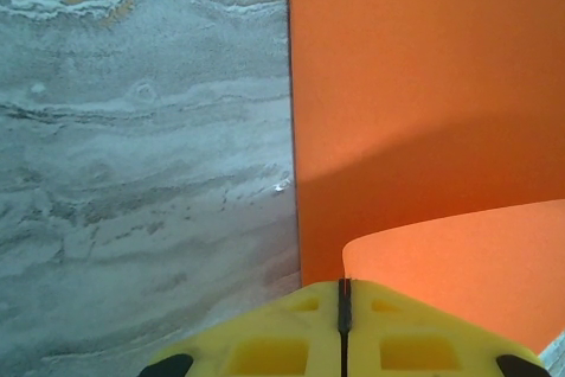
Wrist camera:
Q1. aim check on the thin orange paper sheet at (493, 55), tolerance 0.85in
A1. No.

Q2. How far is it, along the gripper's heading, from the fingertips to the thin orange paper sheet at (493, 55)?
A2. Around 1.8in.

